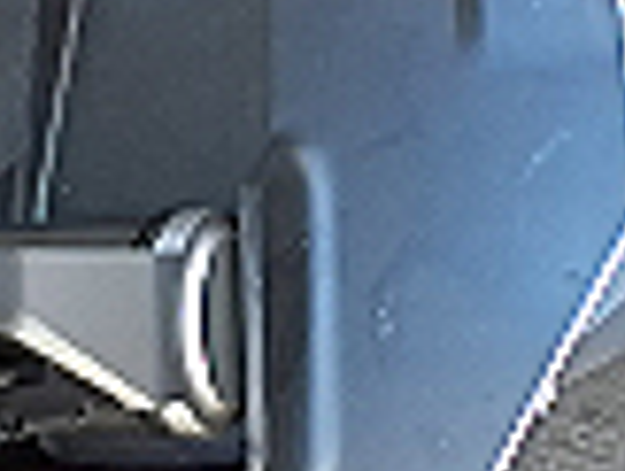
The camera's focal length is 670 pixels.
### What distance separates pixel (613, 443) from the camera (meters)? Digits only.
0.660

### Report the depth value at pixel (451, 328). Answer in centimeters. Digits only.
40.1

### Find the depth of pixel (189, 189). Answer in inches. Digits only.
19.2

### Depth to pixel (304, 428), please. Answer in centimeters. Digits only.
42.0

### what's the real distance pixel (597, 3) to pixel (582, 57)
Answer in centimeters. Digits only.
3.6

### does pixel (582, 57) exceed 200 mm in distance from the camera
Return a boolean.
true

